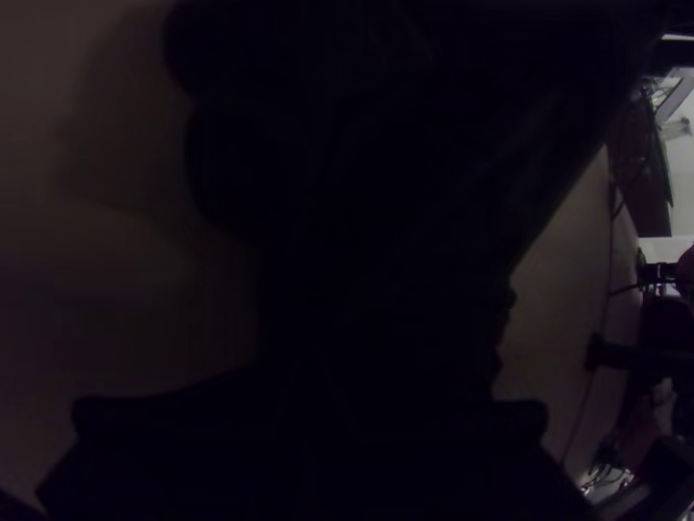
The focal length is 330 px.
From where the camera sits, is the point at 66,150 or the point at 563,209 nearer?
the point at 66,150

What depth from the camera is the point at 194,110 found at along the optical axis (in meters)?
0.12

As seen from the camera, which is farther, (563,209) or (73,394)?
(563,209)

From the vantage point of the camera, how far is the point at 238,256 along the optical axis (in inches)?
4.85

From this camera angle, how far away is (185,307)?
11.7 centimetres

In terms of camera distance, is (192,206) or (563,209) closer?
(192,206)

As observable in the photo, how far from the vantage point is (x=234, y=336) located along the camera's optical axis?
0.13 m

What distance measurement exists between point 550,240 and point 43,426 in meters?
0.35

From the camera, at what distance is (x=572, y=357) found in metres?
0.28

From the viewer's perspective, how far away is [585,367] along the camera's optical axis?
0.30 metres

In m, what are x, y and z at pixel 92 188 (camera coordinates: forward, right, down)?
(0.098, -0.097, -0.029)

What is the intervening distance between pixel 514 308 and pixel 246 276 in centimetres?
18.5

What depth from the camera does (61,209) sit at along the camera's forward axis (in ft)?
0.30

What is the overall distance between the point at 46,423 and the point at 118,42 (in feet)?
0.56

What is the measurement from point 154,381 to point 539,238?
26.7 centimetres

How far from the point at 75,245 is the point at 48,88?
0.07 meters

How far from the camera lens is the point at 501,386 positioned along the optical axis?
211 mm

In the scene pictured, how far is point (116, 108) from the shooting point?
101mm

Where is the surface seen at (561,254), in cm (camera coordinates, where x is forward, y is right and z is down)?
(25.4, 19.3, -0.6)

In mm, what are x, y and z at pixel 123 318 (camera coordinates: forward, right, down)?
(105, -85, 22)
